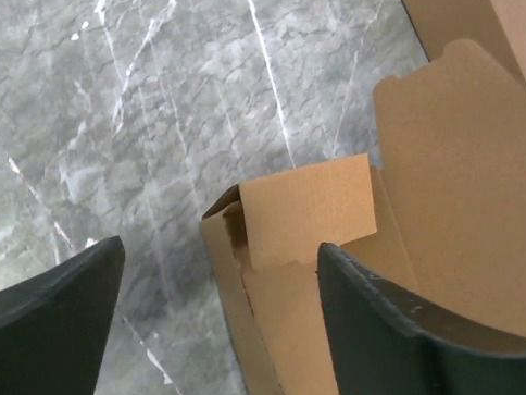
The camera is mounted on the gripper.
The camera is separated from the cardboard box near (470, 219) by 22cm.
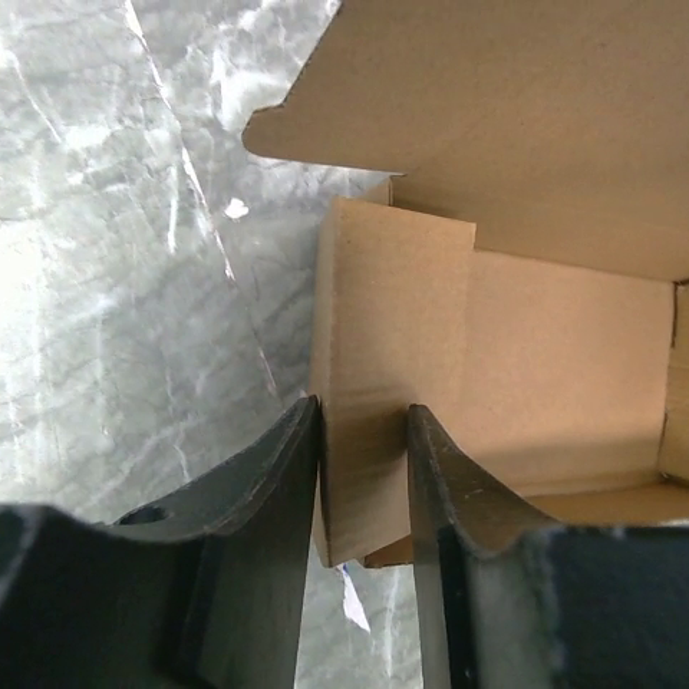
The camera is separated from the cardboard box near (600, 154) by 13cm.
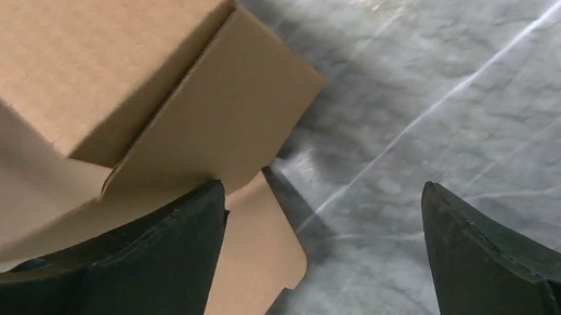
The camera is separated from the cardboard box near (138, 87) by 10cm.
